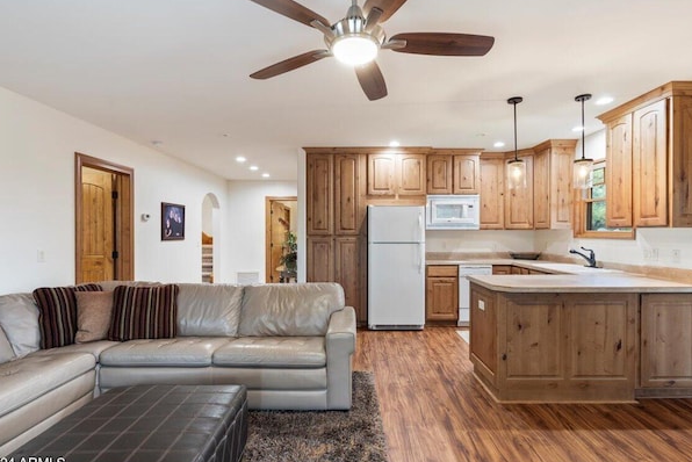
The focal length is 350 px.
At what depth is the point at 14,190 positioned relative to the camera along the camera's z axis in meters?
3.03

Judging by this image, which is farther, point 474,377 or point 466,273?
point 466,273

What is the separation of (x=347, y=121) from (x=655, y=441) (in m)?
3.58

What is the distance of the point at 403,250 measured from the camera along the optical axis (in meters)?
4.63

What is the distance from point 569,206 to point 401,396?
11.7 ft

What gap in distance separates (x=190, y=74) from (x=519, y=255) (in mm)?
5069

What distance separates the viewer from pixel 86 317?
281 centimetres

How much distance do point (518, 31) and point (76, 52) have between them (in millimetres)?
2862

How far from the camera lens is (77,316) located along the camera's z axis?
2795 millimetres

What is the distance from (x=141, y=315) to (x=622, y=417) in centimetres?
375

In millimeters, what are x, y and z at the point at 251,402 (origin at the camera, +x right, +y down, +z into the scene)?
(-678, 1232, 2488)

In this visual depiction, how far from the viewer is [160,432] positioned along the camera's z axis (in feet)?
5.07

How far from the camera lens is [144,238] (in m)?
4.79

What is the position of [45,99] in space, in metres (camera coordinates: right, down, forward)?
(-2.68, -1.18, 3.18)

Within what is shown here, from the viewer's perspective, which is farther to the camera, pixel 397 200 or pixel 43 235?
pixel 397 200

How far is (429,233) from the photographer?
218 inches

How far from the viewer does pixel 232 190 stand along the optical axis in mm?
7918

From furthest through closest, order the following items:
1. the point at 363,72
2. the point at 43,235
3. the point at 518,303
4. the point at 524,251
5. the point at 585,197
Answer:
1. the point at 524,251
2. the point at 585,197
3. the point at 43,235
4. the point at 518,303
5. the point at 363,72

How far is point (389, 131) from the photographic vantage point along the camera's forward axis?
4.17m

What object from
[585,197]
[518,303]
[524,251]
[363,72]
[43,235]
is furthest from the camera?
[524,251]

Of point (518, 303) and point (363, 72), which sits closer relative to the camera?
point (363, 72)

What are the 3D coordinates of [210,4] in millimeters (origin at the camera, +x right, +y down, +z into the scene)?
(-713, -1199, 1873)

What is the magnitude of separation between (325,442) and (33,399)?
5.56ft
